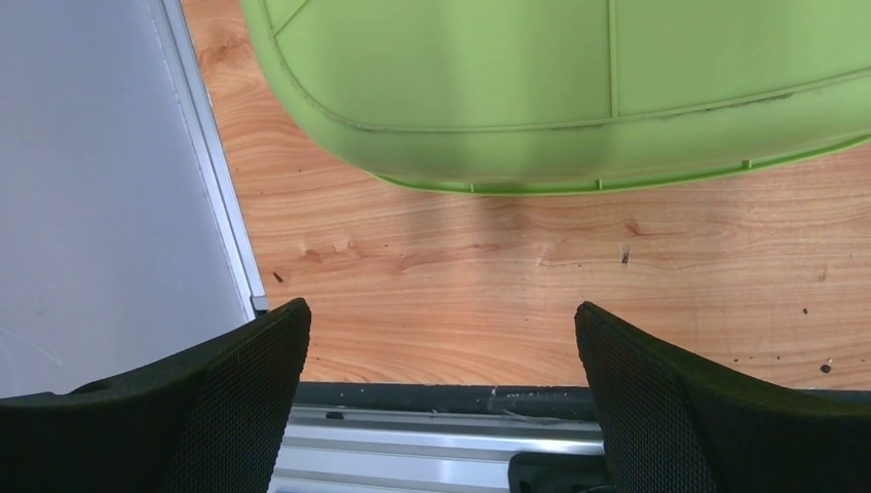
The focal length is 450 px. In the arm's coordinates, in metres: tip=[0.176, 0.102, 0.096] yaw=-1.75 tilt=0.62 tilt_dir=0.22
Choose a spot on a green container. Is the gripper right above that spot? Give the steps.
Green container: pixel (472, 97)
Where the gripper would land: (488, 239)
Gap right in the picture ≈ 0.007 m, after correcting for the viewing angle (in raw pixels, the point is left of the landing spot)
Gap up in the picture ≈ 0.066 m
Picture right, in the arm's axes = (cos(yaw), sin(yaw)) = (cos(-1.75), sin(-1.75)) = (-0.178, -0.984)
Picture up, in the arm's axes = (-sin(yaw), cos(yaw)) = (0.984, -0.178)
Move = gap right × picture right + gap up × picture up = 0.007 × (-0.178, -0.984) + 0.066 × (0.984, -0.178) = (0.064, -0.019) m
Target = tip + move = (0.176, 0.102) + (0.064, -0.019) = (0.240, 0.083) m
Length of the move = √(0.064² + (-0.019)²) = 0.067 m
Lined up (within 0.02 m)? 0.067 ≥ 0.02, so no
